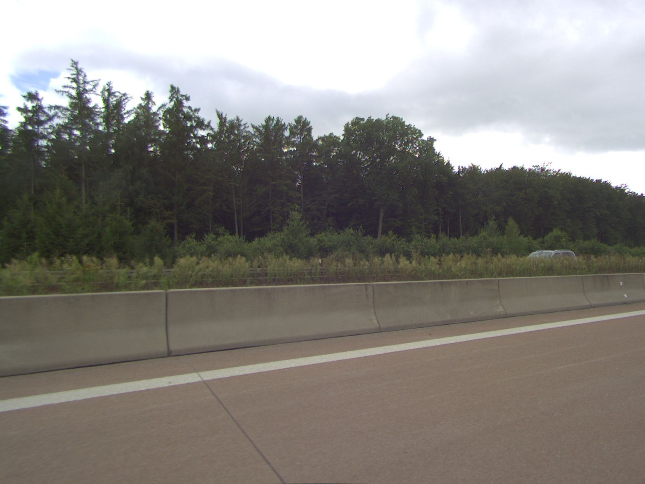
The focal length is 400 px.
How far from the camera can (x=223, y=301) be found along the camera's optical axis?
578 centimetres

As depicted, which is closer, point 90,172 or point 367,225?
point 90,172

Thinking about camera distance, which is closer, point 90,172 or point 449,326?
point 449,326

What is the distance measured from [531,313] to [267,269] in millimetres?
5955

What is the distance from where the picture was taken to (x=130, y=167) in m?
57.1

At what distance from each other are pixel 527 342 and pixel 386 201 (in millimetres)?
70698

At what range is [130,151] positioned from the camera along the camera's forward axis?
186 feet

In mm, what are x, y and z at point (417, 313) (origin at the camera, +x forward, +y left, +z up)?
(7478, -1794, -1302)

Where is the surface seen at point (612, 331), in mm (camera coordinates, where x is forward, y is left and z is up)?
(7165, -5243, -1559)

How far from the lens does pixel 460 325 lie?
7321 millimetres

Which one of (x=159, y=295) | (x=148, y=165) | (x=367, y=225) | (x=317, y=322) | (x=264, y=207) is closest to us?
(x=159, y=295)

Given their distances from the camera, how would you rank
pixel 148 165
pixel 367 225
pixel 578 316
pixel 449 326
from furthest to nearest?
1. pixel 367 225
2. pixel 148 165
3. pixel 578 316
4. pixel 449 326

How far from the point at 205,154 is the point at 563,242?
6283 cm

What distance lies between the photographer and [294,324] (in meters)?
6.16

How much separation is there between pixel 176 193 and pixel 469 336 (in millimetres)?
59560

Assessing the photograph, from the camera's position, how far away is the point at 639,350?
5.78 m

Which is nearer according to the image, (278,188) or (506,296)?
(506,296)

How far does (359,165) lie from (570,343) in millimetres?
72147

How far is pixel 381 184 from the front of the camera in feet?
248

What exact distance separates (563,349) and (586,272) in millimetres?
6366

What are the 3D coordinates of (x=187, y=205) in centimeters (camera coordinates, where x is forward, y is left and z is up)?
(6060, 2063, 534)

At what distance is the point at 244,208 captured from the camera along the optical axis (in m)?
67.1

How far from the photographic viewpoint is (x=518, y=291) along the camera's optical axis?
931 cm
